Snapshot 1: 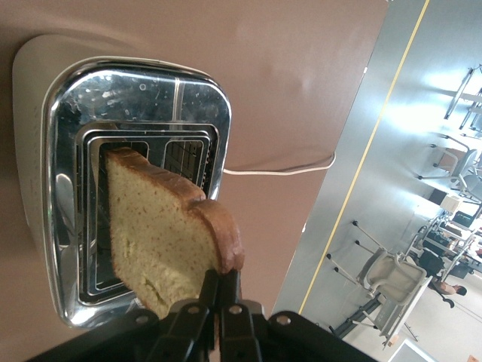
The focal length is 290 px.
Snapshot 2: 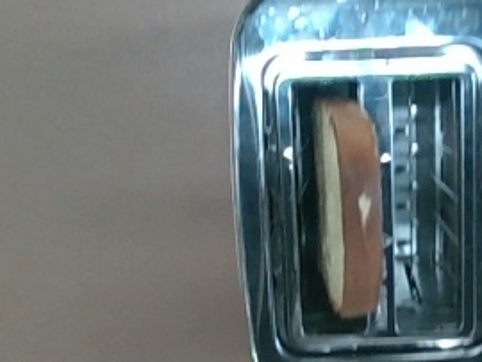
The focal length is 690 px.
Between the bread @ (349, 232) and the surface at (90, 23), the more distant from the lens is the surface at (90, 23).
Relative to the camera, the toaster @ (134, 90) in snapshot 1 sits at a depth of 8.1 inches.
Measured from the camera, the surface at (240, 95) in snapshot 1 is 19.8 inches away.
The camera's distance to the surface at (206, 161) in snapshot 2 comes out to 21.9 inches.
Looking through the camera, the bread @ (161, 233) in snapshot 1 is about 7.2 inches away.
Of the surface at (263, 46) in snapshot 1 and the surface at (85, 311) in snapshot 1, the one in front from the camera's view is the surface at (85, 311) in snapshot 1.
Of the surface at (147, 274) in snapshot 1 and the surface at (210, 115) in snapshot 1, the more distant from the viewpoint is the surface at (210, 115) in snapshot 1.
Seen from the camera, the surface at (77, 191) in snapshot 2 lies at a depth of 22.7 inches.
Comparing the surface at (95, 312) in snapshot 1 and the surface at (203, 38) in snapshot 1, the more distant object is the surface at (203, 38) in snapshot 1.
